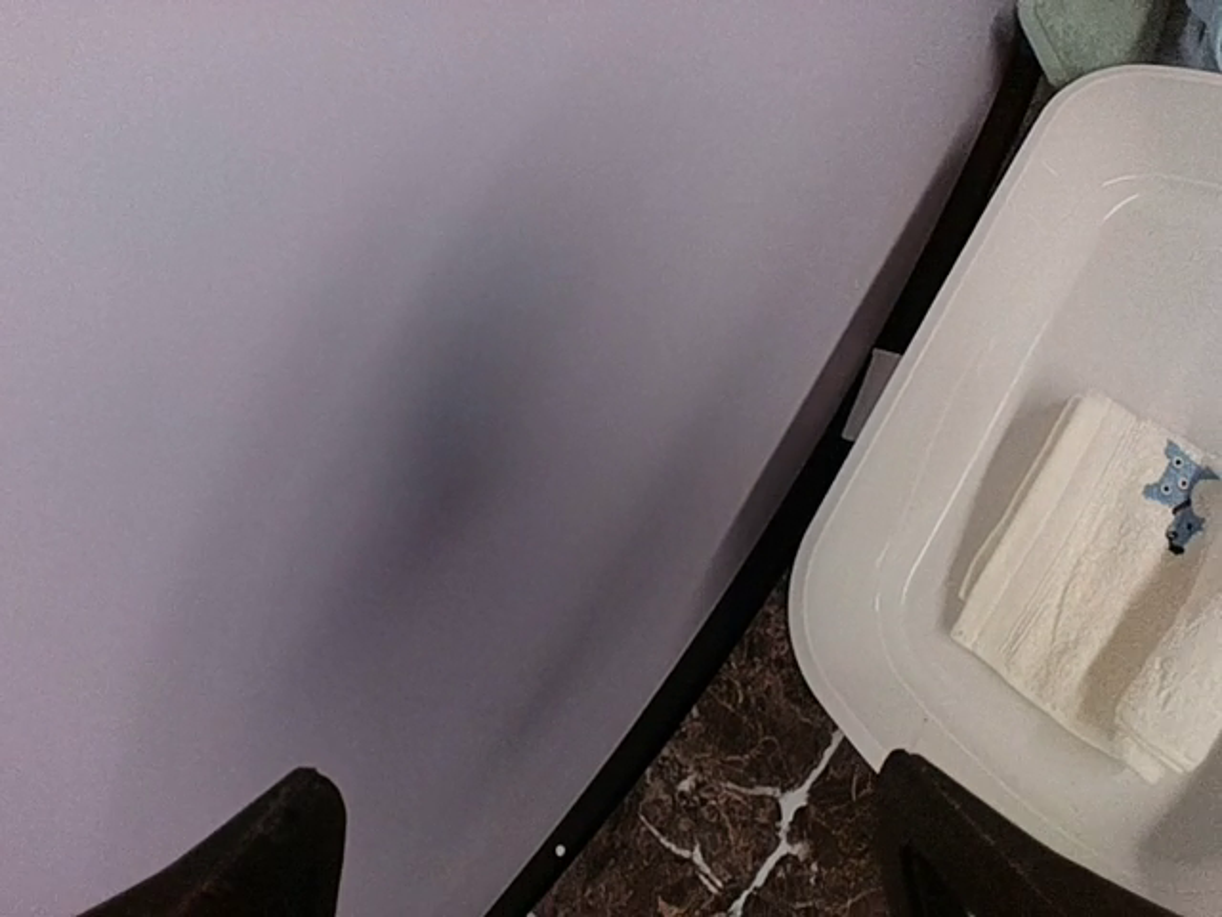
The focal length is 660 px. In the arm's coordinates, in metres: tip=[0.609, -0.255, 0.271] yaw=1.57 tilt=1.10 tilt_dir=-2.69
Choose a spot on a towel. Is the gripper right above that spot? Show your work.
Towel: at (1083, 574)
Spot straight below the gripper: (952, 767)
Offset right in the image ≈ 0.079 m
Offset up in the image ≈ 0.072 m
Image right, in the arm's axes = (cos(yaw), sin(yaw)) = (cos(1.57), sin(1.57)) = (0.001, 1.000)
Image up, in the arm's axes = (-sin(yaw), cos(yaw)) = (-1.000, 0.001)
Move = offset right · image right + offset up · image up = 0.079 · (0.001, 1.000) + 0.072 · (-1.000, 0.001) = (-0.072, 0.079) m
Target = tip + move = (0.609, -0.255) + (-0.072, 0.079) = (0.537, -0.176) m
Length of the move = √((-0.072)² + 0.079²) = 0.107 m
Lined up (within 0.02 m)? 0.107 ≥ 0.02, so no
